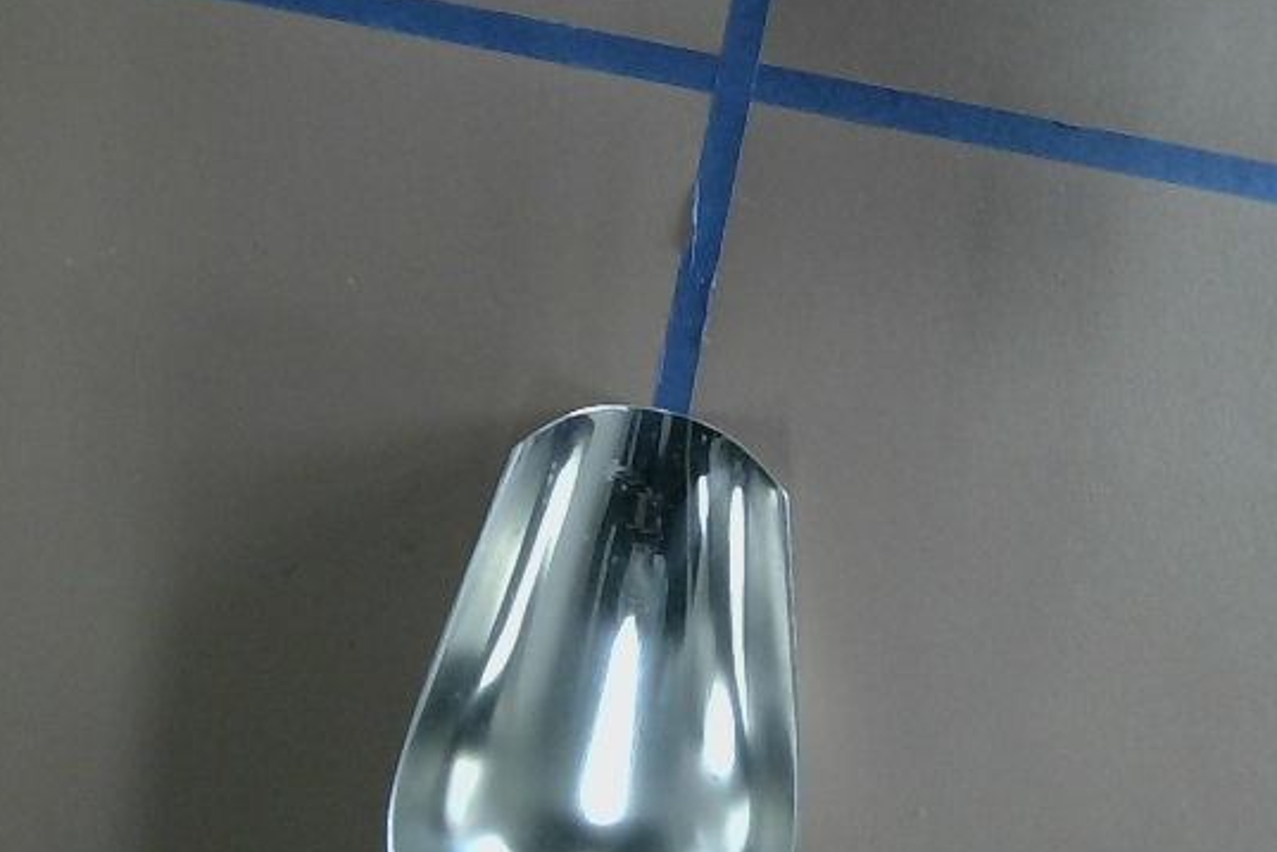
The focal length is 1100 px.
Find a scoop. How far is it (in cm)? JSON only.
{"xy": [609, 717], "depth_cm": 27.4}
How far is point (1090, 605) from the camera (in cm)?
30.4
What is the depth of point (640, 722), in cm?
27.5
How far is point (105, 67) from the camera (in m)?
0.29
